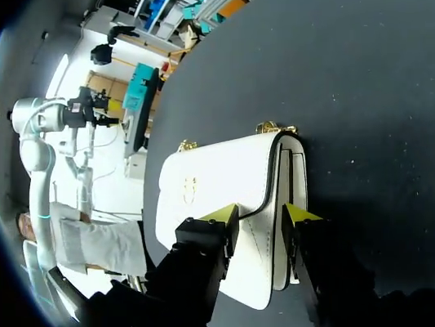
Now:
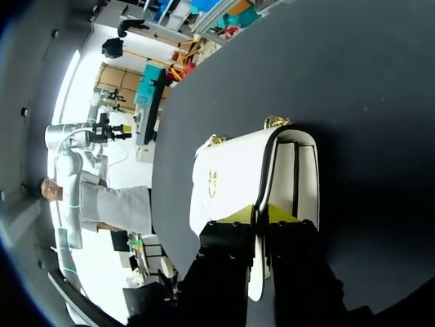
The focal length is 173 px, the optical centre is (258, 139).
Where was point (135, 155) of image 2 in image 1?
[124, 171]
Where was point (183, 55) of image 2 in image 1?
[173, 66]
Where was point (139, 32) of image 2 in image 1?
[128, 39]
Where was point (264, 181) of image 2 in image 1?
moved
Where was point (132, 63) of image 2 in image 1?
[121, 72]
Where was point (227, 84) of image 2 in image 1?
[291, 9]
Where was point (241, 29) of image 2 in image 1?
hidden
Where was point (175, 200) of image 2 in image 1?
hidden
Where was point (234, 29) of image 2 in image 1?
hidden
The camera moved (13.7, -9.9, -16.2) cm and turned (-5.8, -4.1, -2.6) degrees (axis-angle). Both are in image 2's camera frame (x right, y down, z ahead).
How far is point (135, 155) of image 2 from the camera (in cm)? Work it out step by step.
Same point in image 1: (124, 171)
Lens distortion: too large to triangulate
Depth ~ 248.1 cm
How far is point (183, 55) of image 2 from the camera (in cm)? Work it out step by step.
Same point in image 1: (173, 66)
Lens distortion: too large to triangulate
Depth ~ 303.2 cm
